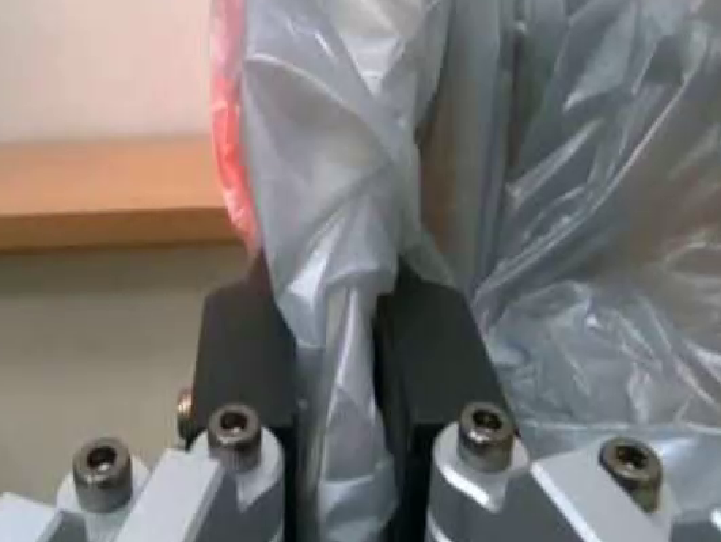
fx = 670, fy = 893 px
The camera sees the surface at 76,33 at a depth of 586 millimeters.
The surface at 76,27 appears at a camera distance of 585 millimeters.
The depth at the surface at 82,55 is 590 millimeters.
